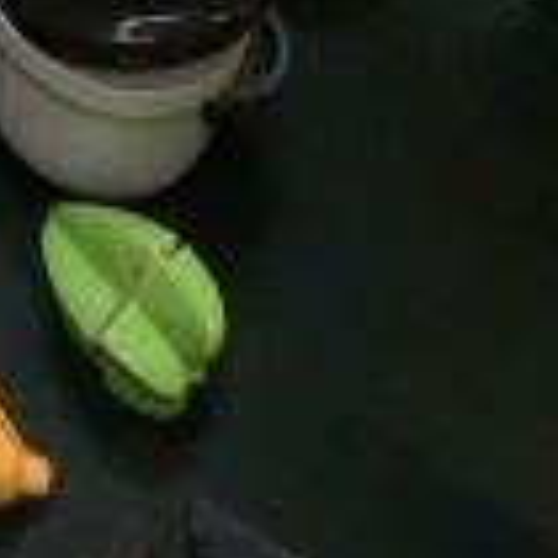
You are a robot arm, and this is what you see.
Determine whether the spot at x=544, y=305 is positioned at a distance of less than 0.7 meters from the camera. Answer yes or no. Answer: yes
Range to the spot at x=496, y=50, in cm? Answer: The camera is 56.1 centimeters from the spot at x=496, y=50.
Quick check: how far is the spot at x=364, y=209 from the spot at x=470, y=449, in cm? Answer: Close to 11.1 centimeters.
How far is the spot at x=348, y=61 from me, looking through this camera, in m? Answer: The camera is 0.510 meters from the spot at x=348, y=61.
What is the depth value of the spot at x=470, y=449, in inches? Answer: It's 16.0 inches away.
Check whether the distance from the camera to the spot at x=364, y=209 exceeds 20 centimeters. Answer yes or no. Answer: yes
